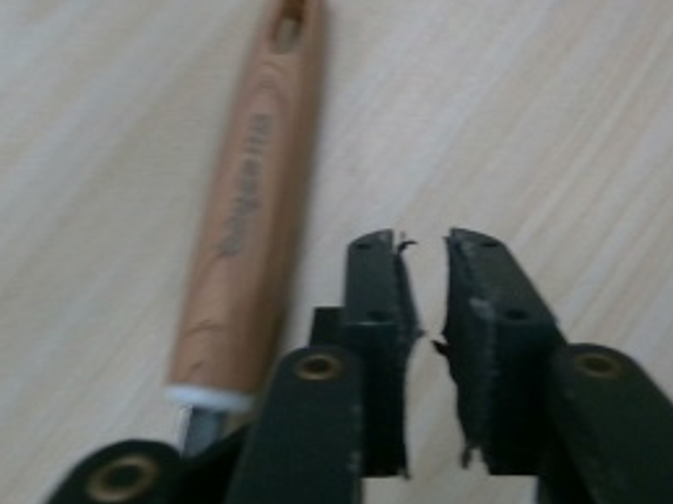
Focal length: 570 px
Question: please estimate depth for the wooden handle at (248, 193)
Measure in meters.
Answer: 0.155 meters

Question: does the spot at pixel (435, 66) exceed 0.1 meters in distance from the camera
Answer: yes

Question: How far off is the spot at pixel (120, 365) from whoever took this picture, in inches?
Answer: 6.1 inches

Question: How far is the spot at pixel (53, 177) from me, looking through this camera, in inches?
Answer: 6.7 inches

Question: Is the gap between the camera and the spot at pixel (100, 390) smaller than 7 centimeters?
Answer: no

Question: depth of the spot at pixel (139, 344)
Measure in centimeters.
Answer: 15.7 centimeters

